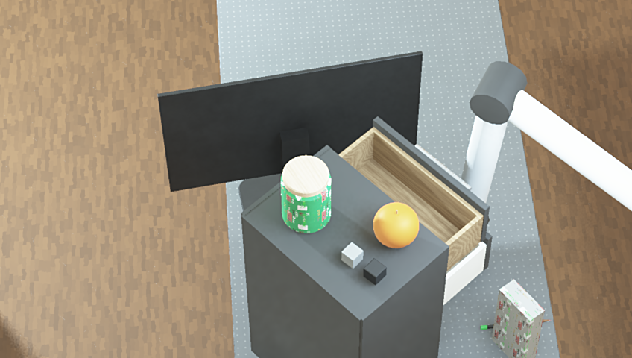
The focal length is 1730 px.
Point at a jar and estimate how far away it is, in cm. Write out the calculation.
Pixel: (305, 194)
Endpoints: (305, 156), (305, 233)
Apparent span = 233 - 156 = 77 px
Actual span ~ 14.1 cm
Distance from the camera = focal length * actual span / apparent span = 1730 * 14.1 / 77 = 316.8 cm
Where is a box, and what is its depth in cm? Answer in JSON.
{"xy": [517, 322], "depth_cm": 331.7}
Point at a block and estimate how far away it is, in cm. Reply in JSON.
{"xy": [375, 271], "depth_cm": 295.4}
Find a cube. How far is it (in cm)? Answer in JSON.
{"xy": [352, 255], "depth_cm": 297.5}
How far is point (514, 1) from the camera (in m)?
5.02
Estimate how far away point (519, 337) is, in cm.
334.5
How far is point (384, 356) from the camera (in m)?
3.12
